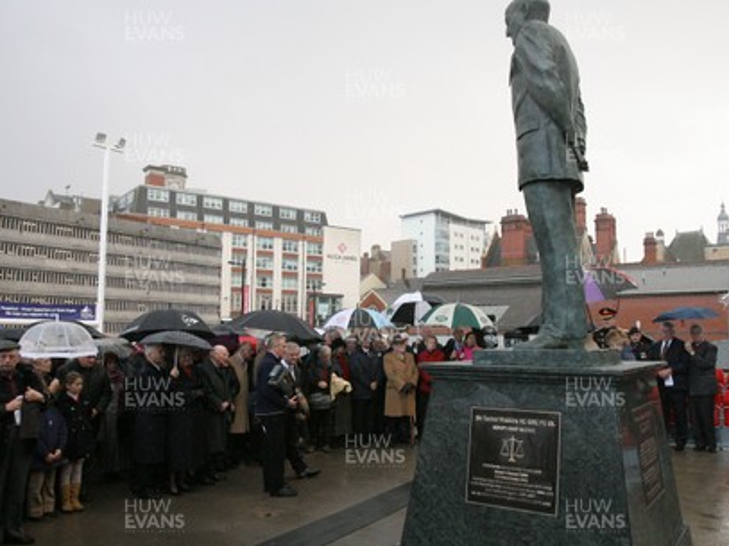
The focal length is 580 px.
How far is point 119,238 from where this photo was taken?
220 feet

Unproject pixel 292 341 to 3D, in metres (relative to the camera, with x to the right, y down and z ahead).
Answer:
(-1.20, 1.16, 9.87)

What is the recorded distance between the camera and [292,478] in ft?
27.7

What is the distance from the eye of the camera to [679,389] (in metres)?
10.2

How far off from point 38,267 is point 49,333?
195 ft

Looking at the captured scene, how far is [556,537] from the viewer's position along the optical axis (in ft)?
13.0

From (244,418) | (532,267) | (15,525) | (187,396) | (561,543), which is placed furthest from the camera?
(532,267)

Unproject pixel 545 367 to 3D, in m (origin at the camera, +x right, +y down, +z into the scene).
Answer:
(1.35, 0.71, 4.26)

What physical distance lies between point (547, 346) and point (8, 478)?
5452 millimetres

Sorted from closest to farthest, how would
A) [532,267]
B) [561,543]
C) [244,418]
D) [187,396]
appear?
[561,543] < [187,396] < [244,418] < [532,267]

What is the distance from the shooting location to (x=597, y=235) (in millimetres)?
60831

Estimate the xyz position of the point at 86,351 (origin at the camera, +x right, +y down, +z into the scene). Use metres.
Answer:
(-3.09, 0.89, 6.63)

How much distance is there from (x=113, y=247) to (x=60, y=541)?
65523mm

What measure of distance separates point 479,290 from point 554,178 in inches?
2039

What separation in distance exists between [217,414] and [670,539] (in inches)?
237

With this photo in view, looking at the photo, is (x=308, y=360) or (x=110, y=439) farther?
(x=308, y=360)

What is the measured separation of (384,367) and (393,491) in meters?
3.74

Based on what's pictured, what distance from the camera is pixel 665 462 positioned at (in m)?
4.88

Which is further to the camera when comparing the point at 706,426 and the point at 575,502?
the point at 706,426

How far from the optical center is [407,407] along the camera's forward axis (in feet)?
36.3

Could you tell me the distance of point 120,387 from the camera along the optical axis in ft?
27.0

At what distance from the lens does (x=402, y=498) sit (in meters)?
7.24

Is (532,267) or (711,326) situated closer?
(711,326)
